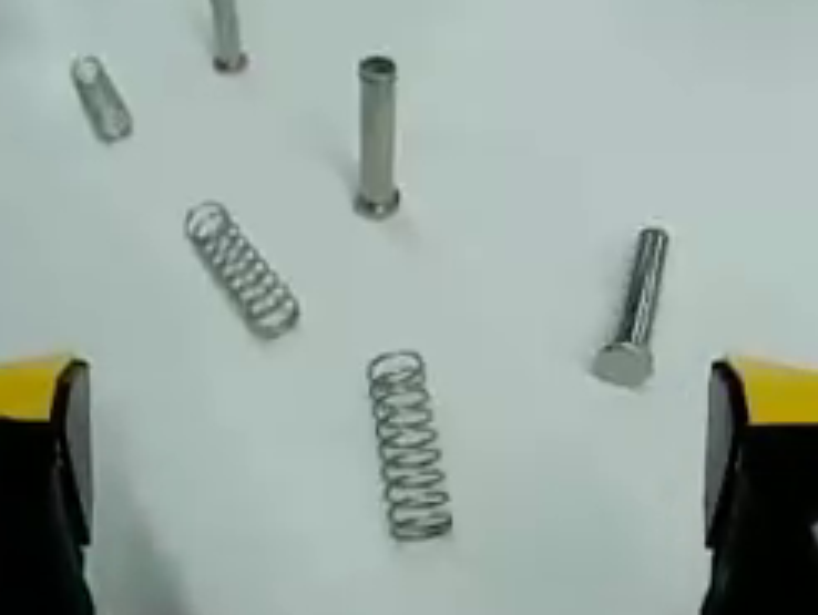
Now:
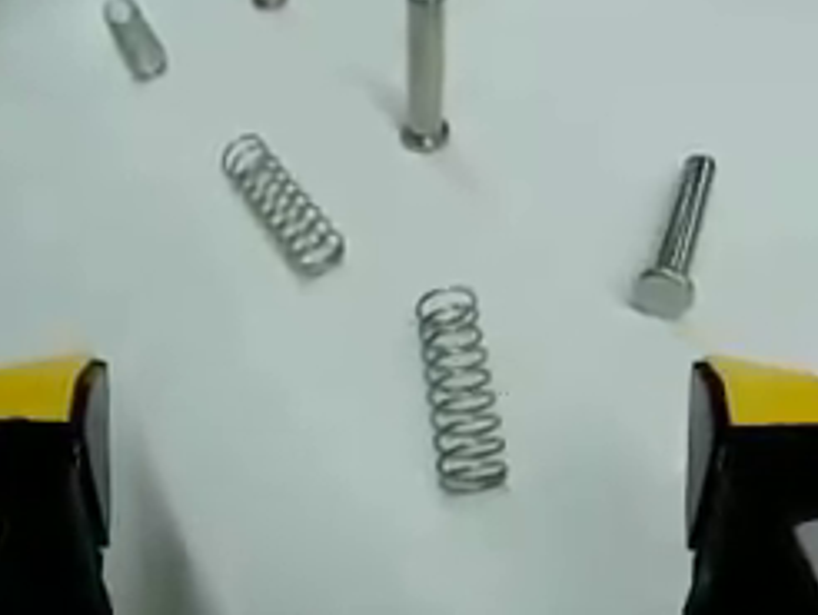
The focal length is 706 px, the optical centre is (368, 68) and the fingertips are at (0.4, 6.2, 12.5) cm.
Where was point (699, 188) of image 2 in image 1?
[654, 262]
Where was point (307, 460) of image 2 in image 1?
[265, 510]
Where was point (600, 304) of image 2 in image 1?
[561, 372]
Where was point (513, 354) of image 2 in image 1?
[459, 414]
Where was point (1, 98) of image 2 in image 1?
out of view
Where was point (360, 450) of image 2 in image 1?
[315, 503]
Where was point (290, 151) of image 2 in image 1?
[249, 217]
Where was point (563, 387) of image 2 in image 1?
[514, 447]
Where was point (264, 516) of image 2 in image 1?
[226, 559]
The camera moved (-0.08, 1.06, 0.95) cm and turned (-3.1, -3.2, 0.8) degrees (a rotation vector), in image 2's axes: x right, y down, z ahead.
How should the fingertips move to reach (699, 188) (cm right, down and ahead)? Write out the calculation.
Same point in image 1: (654, 262)
Lens distortion: too large to triangulate
Depth by eye ≈ 19.6 cm
Right of the camera ≈ 10.0 cm
Down from the camera ≈ 3.7 cm
From the fingertips = (right, down, depth) - fingertips = (10.0, 3.7, 19.6) - (0.4, 6.2, 12.5) = (9.6, -2.5, 7.1) cm
Would closing now pinch that exact spot? no
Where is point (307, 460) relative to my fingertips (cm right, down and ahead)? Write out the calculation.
Same point in image 1: (265, 510)
Lens distortion: too large to triangulate
Depth by eye ≈ 14.4 cm
Right of the camera ≈ -1.4 cm
Down from the camera ≈ 9.0 cm
From the fingertips = (right, down, depth) - fingertips = (-1.4, 9.0, 14.4) - (0.4, 6.2, 12.5) = (-1.8, 2.8, 1.9) cm
Would closing now pinch that exact spot? no
